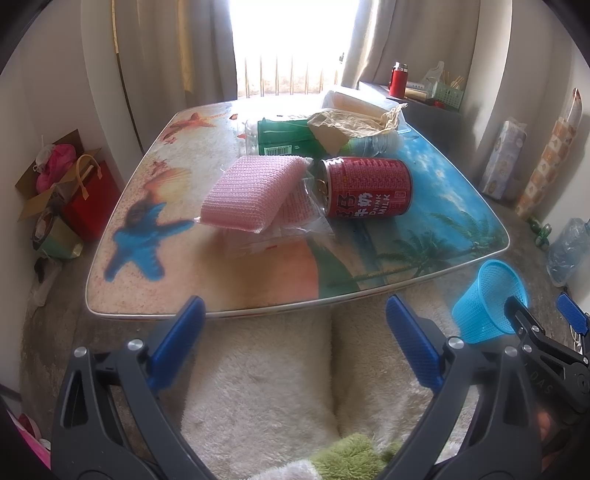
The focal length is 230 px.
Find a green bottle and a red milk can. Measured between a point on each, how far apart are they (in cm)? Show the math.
Green bottle: at (284, 137), depth ≈ 26.3 cm
Red milk can: at (369, 187), depth ≈ 20.1 cm
Difference in the image plane ≈ 11.3 cm
Depth difference = 26.3 - 20.1 = 6.2 cm
Total distance = sqrt(difference in the image plane^2 + depth difference^2) = sqrt(11.3^2 + 6.2^2) = 12.9 cm
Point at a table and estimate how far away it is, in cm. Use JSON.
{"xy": [122, 295], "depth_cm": 17.5}
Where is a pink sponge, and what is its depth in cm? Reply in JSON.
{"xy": [251, 192], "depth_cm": 19.0}
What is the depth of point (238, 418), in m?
0.13
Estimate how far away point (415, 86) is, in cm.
91.7
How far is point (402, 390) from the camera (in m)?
0.16
